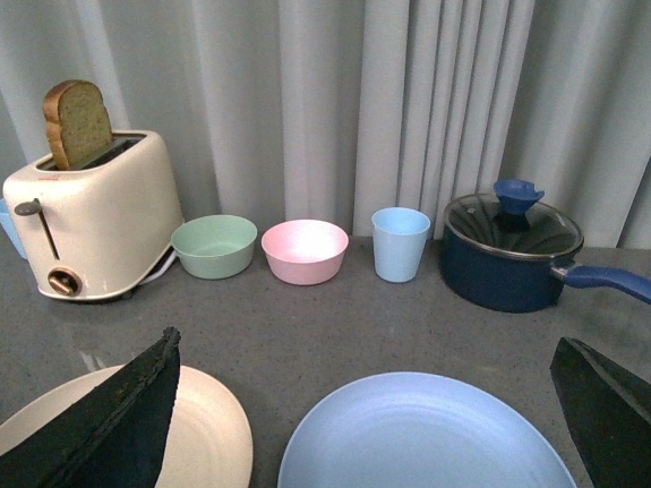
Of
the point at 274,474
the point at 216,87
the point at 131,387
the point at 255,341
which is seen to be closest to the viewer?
the point at 131,387

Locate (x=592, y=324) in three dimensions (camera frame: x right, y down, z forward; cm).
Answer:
(31.6, 9.5, 52.8)

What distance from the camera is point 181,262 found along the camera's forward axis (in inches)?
23.88

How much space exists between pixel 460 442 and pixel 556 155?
0.420 metres

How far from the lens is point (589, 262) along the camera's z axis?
2.129 ft

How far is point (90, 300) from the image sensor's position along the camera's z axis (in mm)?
535

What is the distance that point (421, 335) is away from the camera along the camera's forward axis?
51.1 cm

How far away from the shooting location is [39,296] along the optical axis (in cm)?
56.7

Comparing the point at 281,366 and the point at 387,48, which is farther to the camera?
the point at 387,48

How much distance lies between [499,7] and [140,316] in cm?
55.5

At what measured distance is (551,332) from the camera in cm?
51.6

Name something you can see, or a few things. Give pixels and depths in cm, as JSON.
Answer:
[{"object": "cream plate", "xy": [206, 430], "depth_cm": 38.5}, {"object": "light blue plate", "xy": [433, 448], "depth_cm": 37.9}]

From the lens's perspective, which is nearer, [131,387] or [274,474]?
[131,387]

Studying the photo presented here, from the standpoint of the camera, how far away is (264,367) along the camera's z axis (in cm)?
46.7

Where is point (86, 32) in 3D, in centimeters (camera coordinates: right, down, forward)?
(-31.1, -27.6, 58.4)

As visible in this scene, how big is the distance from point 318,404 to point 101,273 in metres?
0.305

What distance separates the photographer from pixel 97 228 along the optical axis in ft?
1.645

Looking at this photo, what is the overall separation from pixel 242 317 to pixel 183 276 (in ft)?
0.405
